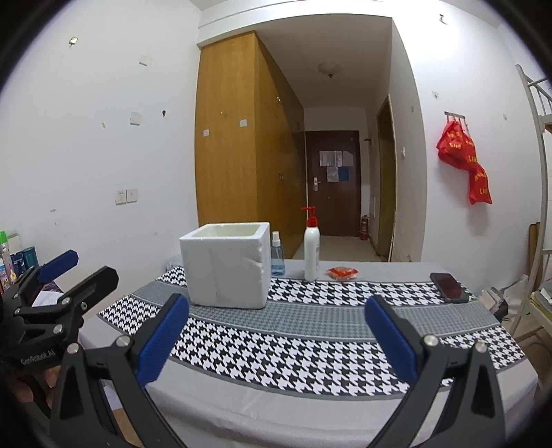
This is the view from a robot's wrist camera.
Input: Can you tell how much farther the camera is from the small blue spray bottle near <277, 258> than from the surface at <437, 334>? I need it in cm. Just the number.
Output: 33.6
Input: how far is it the small blue spray bottle near <277, 258> to the black phone near <449, 287>
I need it in cm. Just the number.
Output: 50.1
Input: Which is at a greater distance from the camera, the white pump bottle near <311, 250> or the surface at <234, 199>?
Output: surface at <234, 199>
Input: In this picture, how far from the camera is the black phone near <449, 287>? I need it in cm. Just the number.
Output: 40.6
Input: which of the surface at <166, 182> and the surface at <181, 222> does the camera see from farther away
Output: surface at <181, 222>
Input: If you measured from the camera, would the surface at <155, 118> or the surface at <183, 384> be closer?
Output: surface at <183, 384>
Input: Distance of the surface at <439, 140> from the lens? I need it in cm. Just the number.
Output: 103.5
